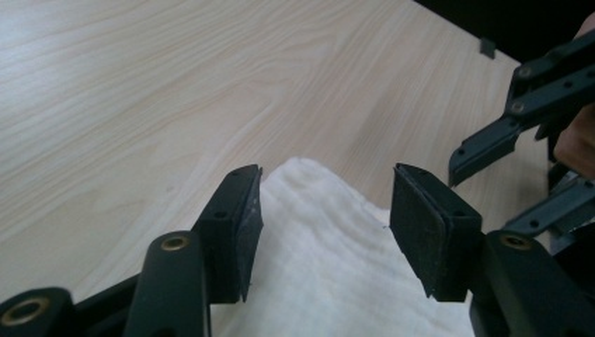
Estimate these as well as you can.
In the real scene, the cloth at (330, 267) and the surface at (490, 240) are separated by 10.4 centimetres, point to point.
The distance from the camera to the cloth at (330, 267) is 16.1 centimetres.
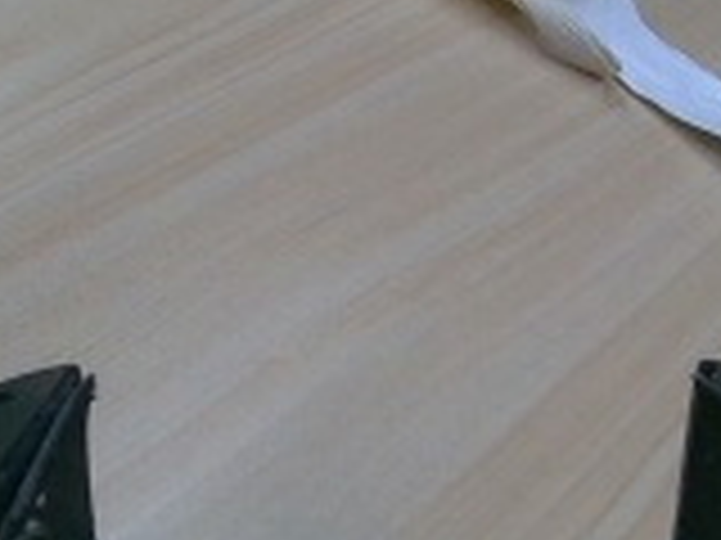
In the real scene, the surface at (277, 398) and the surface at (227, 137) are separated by 6.6 centimetres, point to point.
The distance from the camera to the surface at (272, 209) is 20.7 centimetres.
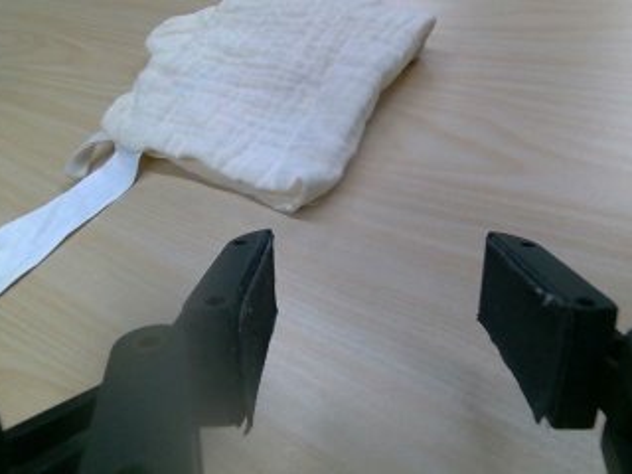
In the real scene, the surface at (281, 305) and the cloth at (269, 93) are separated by 11.7 centimetres, point to point.
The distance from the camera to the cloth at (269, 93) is 22.1 centimetres.
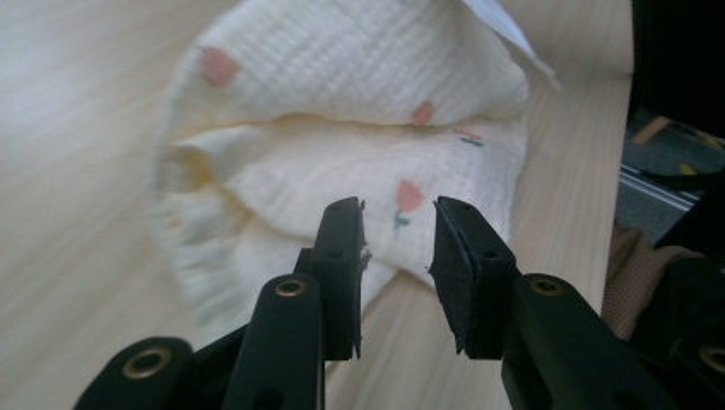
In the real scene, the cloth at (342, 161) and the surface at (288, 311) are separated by 13.9 centimetres, point to point.
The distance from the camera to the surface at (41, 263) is 15.3 centimetres.
